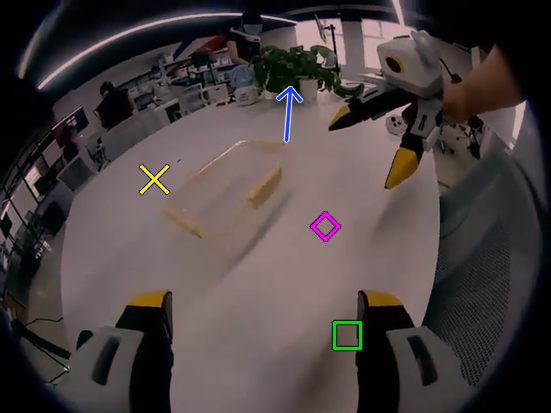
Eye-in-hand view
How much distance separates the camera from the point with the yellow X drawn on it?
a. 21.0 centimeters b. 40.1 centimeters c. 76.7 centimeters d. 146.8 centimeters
b.
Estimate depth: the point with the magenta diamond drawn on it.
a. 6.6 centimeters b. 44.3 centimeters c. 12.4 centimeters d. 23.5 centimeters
d.
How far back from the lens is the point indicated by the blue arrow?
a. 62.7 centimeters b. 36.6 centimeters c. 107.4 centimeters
a.
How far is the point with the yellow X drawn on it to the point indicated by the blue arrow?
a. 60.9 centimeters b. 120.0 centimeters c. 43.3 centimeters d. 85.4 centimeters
a.
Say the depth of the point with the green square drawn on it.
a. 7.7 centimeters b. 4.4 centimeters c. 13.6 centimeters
c.
